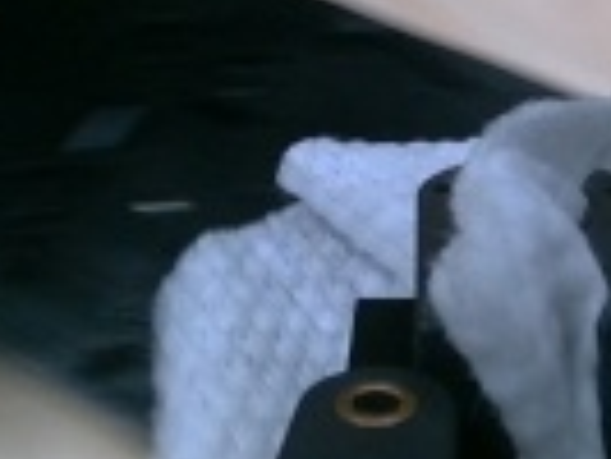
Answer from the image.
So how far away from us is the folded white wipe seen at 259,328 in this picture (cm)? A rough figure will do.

9 centimeters

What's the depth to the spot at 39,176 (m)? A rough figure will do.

0.14 meters

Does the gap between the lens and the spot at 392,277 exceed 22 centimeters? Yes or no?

no

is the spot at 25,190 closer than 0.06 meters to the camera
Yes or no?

no

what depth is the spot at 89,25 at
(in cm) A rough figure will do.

15 centimeters

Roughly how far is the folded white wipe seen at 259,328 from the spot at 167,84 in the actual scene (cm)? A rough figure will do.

6 centimeters

